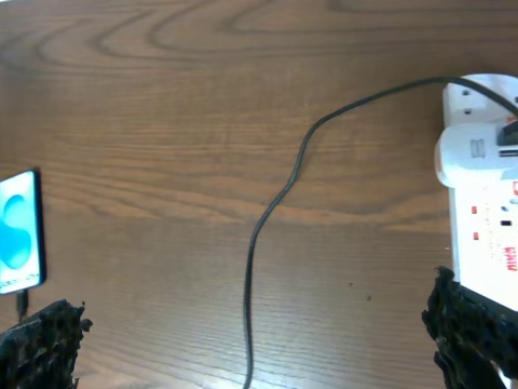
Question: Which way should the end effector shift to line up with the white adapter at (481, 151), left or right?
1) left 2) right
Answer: 2

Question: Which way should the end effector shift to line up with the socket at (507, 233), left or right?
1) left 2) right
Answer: 2

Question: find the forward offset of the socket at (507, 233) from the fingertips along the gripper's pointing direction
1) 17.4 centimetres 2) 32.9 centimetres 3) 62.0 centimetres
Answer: 1

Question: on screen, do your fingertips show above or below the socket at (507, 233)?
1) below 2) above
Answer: 1

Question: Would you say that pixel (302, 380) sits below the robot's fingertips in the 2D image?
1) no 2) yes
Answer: 2

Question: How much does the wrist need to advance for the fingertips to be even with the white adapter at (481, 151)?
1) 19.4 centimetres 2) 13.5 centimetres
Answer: 1

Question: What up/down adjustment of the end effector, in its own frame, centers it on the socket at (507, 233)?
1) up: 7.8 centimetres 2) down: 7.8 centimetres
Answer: 2

